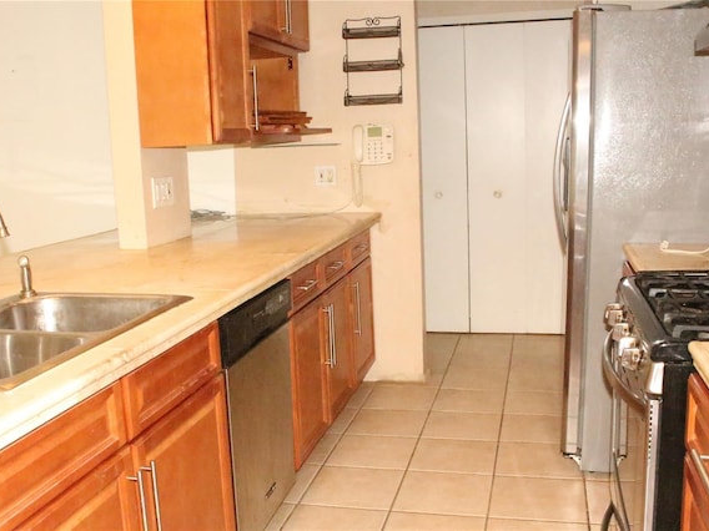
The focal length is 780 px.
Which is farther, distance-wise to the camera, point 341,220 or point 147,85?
point 341,220

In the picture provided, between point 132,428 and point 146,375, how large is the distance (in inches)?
4.5

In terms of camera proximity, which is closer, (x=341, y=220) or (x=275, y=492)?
(x=275, y=492)

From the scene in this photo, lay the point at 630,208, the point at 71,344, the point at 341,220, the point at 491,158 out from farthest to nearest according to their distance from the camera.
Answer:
1. the point at 491,158
2. the point at 341,220
3. the point at 630,208
4. the point at 71,344

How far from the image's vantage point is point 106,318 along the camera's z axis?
6.66ft

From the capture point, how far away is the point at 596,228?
9.03 feet

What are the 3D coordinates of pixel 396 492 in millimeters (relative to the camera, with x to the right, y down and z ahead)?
(150, 818, 2801)

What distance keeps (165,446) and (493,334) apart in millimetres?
3317

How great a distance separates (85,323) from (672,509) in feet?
4.93

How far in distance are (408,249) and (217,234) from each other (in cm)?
105

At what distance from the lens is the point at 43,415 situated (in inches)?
50.6

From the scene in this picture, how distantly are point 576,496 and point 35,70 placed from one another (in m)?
3.22

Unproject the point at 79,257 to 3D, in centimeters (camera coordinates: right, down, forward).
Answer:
(-98, -3, 278)

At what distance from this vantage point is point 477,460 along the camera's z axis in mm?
3038

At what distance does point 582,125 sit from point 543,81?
1848mm

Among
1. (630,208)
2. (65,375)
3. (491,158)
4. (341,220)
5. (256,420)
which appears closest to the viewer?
(65,375)

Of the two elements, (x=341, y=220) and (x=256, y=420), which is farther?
(x=341, y=220)

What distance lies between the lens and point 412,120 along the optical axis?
12.3ft

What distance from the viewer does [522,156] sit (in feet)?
15.1

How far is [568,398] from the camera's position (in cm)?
295

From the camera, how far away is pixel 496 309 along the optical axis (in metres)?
4.81

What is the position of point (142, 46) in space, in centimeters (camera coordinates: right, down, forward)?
(-74, -76, 272)

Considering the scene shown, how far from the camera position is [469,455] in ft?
10.1
